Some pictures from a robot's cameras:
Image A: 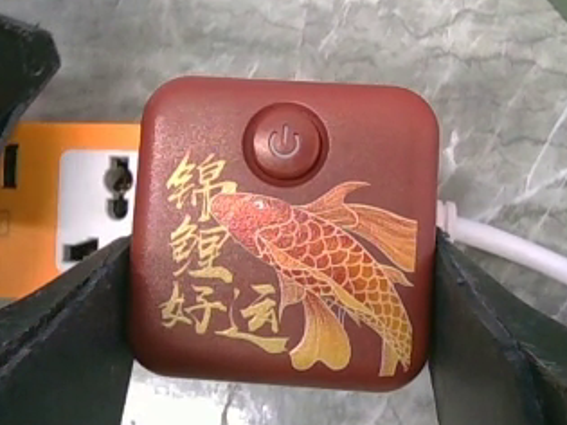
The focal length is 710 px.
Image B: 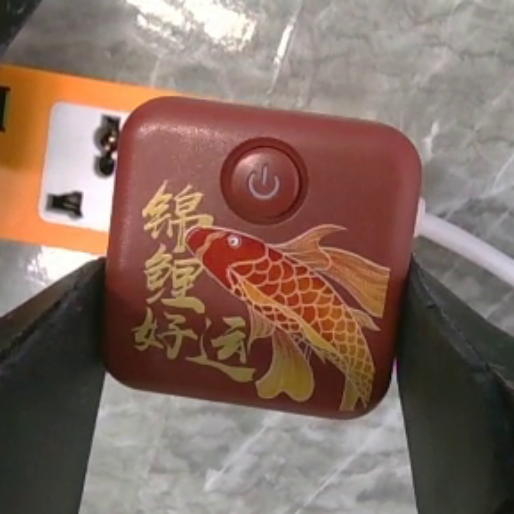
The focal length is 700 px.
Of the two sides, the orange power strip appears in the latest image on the left.
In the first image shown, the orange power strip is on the left.
